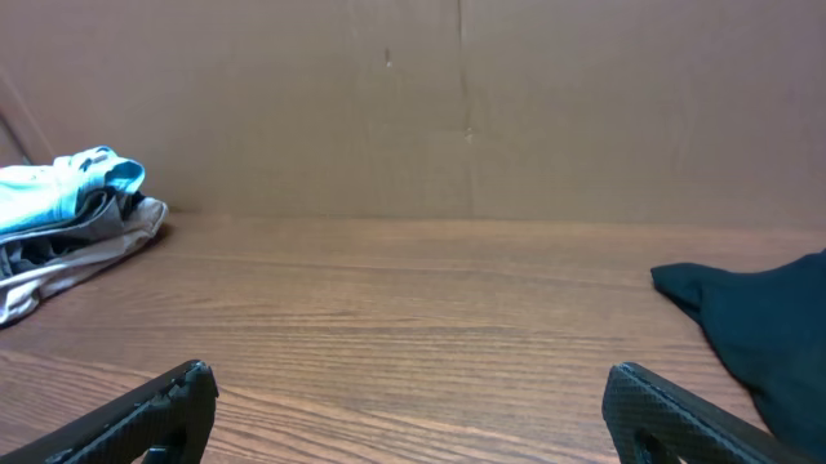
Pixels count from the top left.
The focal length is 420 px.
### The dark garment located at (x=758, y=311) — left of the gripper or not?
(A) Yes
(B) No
B

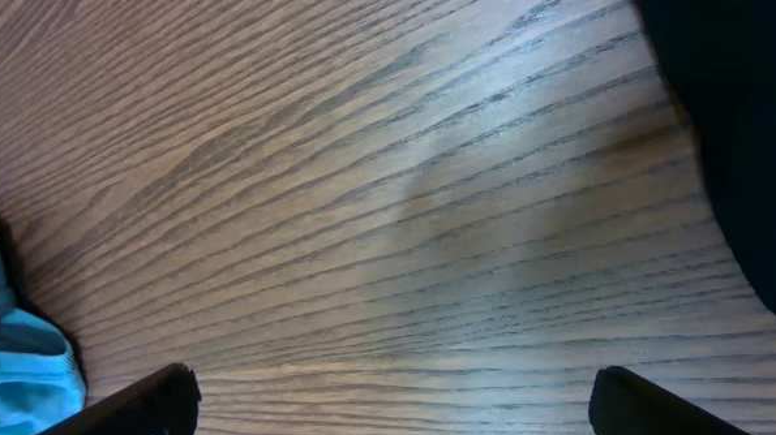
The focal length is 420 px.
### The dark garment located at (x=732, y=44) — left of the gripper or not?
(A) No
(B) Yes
A

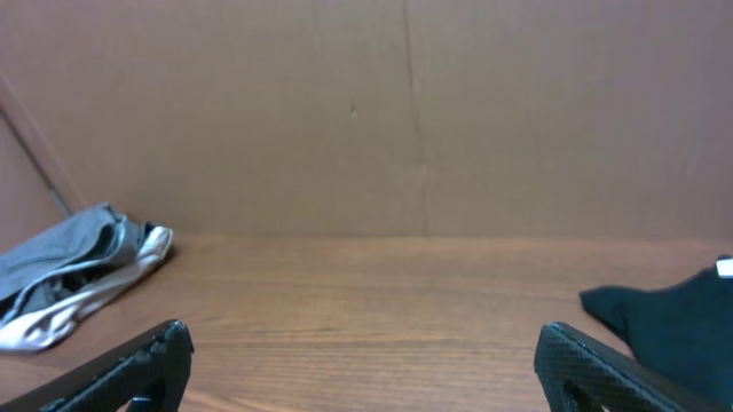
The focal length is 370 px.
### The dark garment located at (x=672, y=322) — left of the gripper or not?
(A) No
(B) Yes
A

